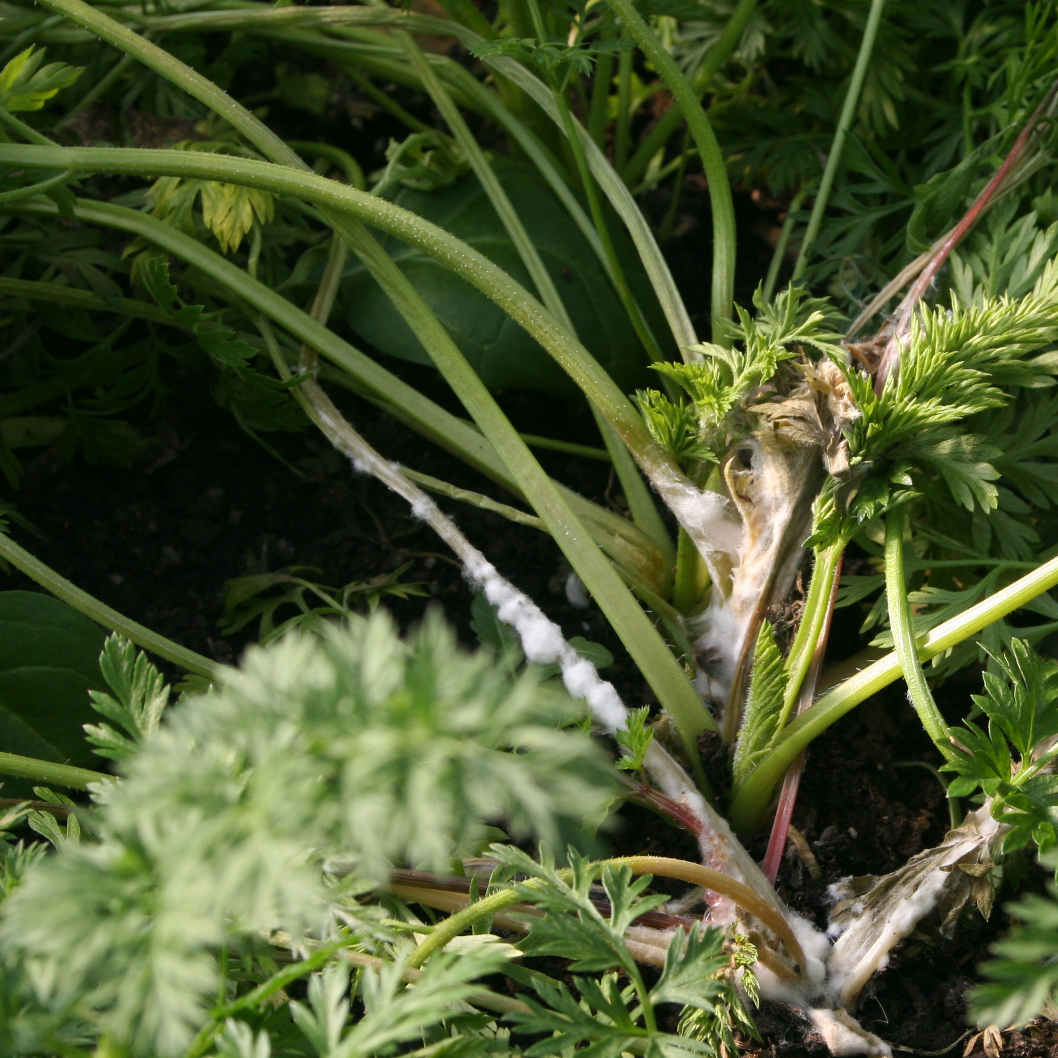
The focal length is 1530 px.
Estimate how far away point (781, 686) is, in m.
0.23
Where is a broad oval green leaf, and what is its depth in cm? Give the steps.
Pixel: (486, 316)
Endpoints: (354, 261), (664, 331)
Apparent size = sqrt((664 - 354)**2 + (331 - 261)**2) = 318 px
Physical size ~ 5.8 cm
Distance from the camera = focal length * physical size / apparent size = 1530 * 5.8 / 318 = 27.9 cm
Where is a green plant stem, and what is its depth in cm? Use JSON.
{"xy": [432, 340], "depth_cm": 24.0}
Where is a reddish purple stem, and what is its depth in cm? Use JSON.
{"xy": [960, 236], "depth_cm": 24.3}
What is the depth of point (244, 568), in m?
0.27
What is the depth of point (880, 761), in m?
0.25
